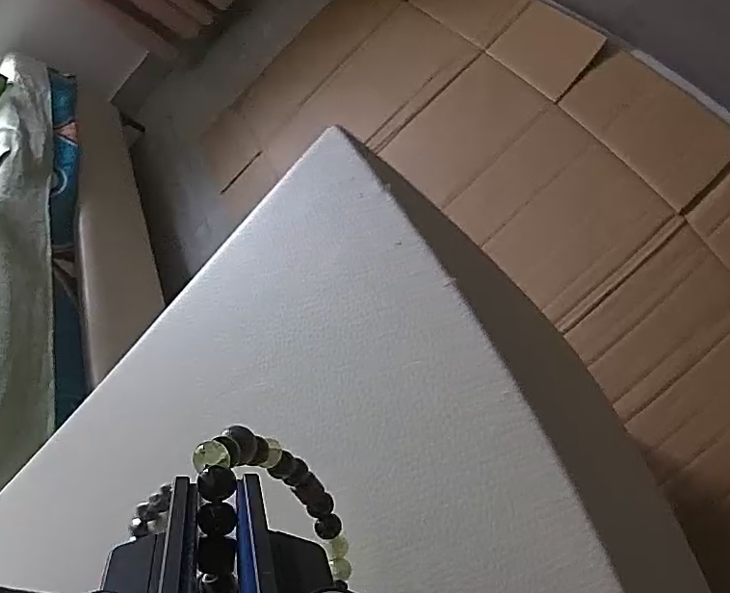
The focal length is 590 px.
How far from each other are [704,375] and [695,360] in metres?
0.019

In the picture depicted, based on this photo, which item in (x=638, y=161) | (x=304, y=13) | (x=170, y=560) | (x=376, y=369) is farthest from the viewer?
(x=304, y=13)

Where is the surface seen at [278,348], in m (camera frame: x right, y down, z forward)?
(-0.036, 0.021, 0.244)

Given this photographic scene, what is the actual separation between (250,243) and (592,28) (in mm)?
714

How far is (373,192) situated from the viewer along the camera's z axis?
240mm

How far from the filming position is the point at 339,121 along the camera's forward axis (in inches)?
40.70

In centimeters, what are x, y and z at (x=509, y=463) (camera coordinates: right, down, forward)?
(4.3, 4.6, 16.3)

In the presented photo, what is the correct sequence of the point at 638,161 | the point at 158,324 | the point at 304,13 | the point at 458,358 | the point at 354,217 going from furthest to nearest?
the point at 304,13 → the point at 638,161 → the point at 158,324 → the point at 354,217 → the point at 458,358

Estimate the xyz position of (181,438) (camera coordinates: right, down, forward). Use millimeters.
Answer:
(-84, 66, 262)

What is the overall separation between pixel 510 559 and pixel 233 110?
50.86 inches

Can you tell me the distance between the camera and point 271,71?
125.9 centimetres

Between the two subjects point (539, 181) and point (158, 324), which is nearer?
point (158, 324)

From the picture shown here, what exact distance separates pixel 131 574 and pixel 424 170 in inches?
32.44

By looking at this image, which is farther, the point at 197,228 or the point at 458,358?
the point at 197,228

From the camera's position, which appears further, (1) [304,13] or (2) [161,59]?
(2) [161,59]

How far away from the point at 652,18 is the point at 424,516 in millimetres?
666

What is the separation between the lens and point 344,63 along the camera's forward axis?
1.093 metres

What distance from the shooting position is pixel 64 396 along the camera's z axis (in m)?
0.641

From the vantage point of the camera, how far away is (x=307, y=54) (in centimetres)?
118.8

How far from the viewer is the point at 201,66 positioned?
1.508 metres

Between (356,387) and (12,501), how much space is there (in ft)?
0.998

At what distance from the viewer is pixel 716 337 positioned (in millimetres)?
530

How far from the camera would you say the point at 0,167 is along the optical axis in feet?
2.852
